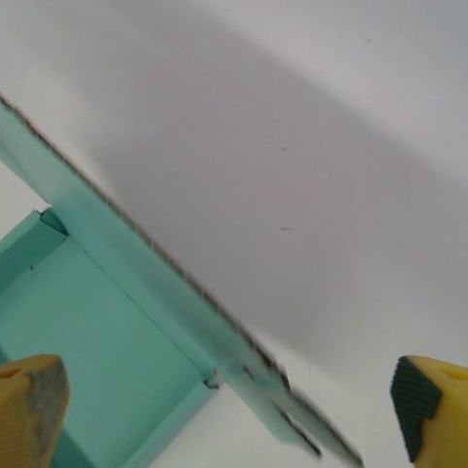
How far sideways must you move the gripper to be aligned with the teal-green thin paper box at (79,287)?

10 cm to the left

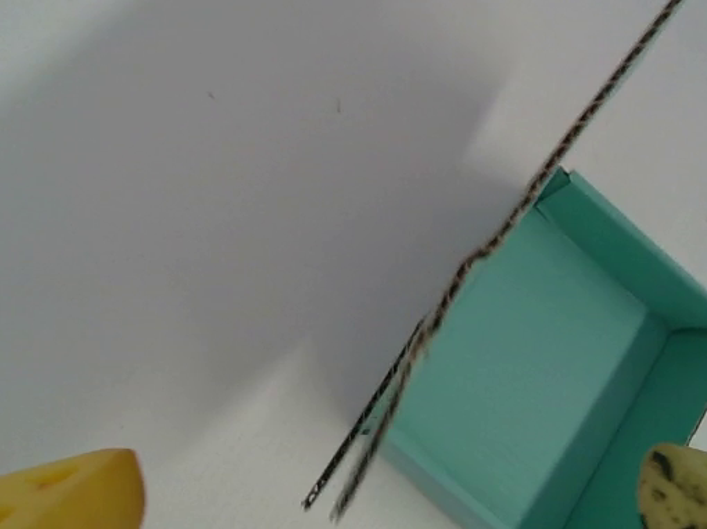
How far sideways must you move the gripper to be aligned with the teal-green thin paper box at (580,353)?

9 cm to the right

